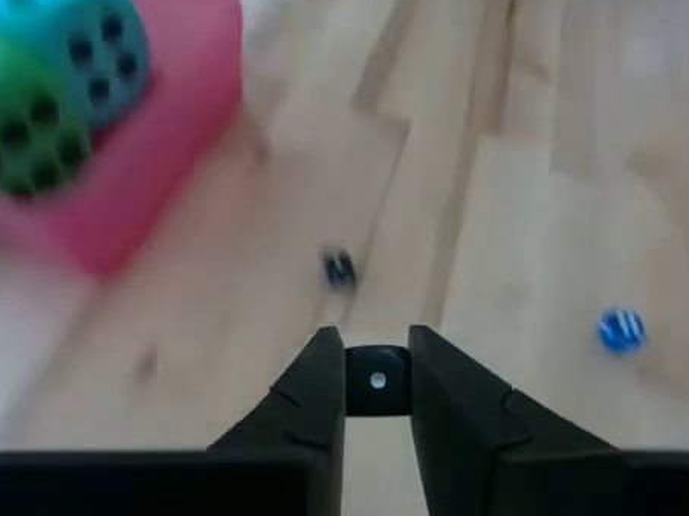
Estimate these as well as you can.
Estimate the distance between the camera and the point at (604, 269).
The point at (604, 269) appears at a camera distance of 25.8 centimeters.

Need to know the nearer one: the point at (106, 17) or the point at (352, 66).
Comparing the point at (106, 17) with the point at (352, 66), the nearer to the camera is the point at (106, 17).

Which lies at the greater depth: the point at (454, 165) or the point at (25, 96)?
Of the point at (454, 165) and the point at (25, 96), the one farther from the camera is the point at (454, 165).

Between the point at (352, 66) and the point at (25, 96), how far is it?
The estimated distance from the point at (352, 66) to the point at (25, 96) is 21.0 centimeters.

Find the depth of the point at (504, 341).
The estimated depth of the point at (504, 341) from the camera is 23.6 centimeters.

